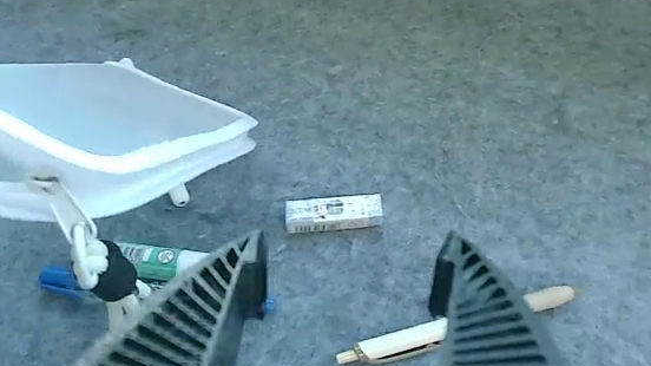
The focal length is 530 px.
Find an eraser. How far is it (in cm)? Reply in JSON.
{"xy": [335, 214], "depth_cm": 32.6}
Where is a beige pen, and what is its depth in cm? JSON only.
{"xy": [405, 340], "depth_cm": 28.9}
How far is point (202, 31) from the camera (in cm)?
44.2
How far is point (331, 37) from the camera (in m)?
0.435
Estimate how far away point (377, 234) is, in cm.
33.4
